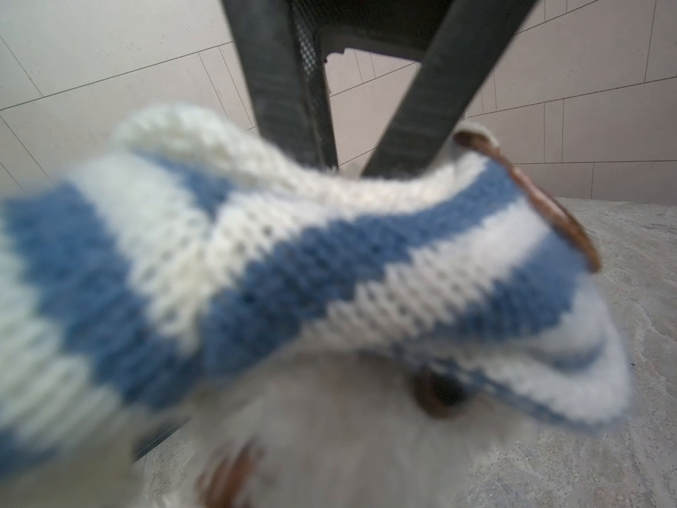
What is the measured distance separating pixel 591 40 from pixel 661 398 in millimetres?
569

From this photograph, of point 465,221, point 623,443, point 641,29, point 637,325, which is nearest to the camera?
point 465,221

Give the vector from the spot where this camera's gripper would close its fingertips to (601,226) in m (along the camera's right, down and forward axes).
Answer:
(0.446, -0.099, 0.374)

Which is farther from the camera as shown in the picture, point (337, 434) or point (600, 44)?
point (600, 44)

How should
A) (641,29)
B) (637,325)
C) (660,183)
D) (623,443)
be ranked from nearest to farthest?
(623,443) < (637,325) < (641,29) < (660,183)

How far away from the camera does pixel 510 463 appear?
240mm

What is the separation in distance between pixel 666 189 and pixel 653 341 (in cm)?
38.3

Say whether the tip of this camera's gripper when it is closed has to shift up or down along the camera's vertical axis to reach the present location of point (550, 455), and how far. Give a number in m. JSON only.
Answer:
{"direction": "down", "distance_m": 0.112}

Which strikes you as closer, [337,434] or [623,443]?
[337,434]

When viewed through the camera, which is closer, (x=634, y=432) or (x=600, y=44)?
(x=634, y=432)

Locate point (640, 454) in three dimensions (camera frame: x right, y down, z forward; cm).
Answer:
(25.0, 15.4, 21.3)

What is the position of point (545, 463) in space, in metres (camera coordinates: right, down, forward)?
(0.183, 0.172, 0.230)

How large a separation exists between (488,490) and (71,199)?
32.1 cm

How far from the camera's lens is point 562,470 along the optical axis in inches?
8.76

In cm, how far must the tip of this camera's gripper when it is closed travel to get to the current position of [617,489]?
26.8

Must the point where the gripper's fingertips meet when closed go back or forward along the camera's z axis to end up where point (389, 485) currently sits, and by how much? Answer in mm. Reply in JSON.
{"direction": "back", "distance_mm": 34}

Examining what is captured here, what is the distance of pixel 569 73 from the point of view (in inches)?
21.61

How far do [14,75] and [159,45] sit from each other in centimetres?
20.0

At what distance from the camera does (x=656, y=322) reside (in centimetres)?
29.7

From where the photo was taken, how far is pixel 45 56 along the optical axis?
46.2 cm

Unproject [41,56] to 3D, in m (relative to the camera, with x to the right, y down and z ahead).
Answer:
(-0.439, -0.274, 0.460)

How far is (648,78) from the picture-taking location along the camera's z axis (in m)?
0.462

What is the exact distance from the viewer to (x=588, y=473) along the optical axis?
0.705 feet

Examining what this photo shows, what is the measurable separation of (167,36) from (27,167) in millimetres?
296

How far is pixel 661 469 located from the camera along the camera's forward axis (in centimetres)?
20.1

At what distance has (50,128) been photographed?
1.570ft
